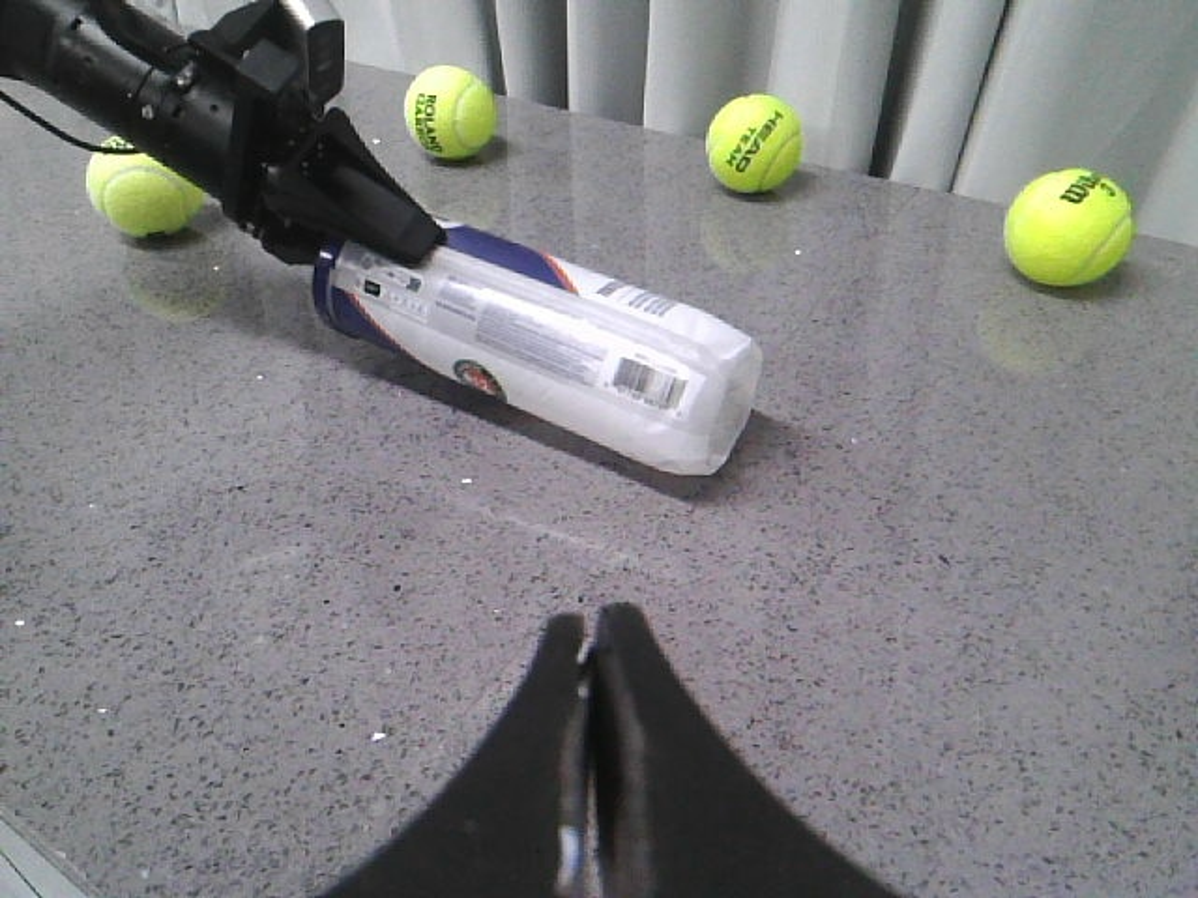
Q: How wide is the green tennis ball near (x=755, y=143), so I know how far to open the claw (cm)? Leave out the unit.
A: 6.5
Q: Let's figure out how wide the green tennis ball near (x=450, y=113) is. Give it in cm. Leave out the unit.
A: 6.6
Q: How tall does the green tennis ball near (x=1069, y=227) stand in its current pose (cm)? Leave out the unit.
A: 6.2
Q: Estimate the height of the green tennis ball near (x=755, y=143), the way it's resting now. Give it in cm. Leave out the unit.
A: 6.0
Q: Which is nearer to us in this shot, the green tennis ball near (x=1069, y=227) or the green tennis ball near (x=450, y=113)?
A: green tennis ball near (x=1069, y=227)
